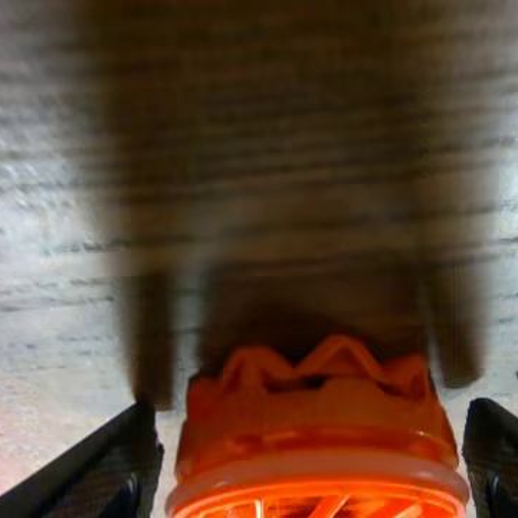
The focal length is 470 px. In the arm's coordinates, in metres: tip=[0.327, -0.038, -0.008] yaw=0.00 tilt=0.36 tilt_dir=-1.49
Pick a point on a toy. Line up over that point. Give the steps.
Toy: at (315, 419)
Spot straight below the gripper: (312, 408)
Error right in the picture ≈ 0.000 m
Error up in the picture ≈ 0.029 m (as if seen from straight overhead; perspective puts the point's pixel below the landing spot)
Picture right, in the arm's axes = (cos(yaw), sin(yaw)) = (cos(0.00), sin(0.00)) = (1.000, 0.000)
Picture up, in the arm's axes = (-sin(yaw), cos(yaw)) = (0.000, 1.000)
Move = error right · picture right + error up · picture up = 0.000 · (1.000, 0.000) + 0.029 · (0.000, 1.000) = (0.000, 0.029) m
New position = tip + move = (0.327, -0.038) + (0.000, 0.029) = (0.327, -0.009) m
Distance to move = √(0.000² + 0.029²) = 0.029 m
Lined up to begin with (within 0.02 m)? 0.029 ≥ 0.02, so no
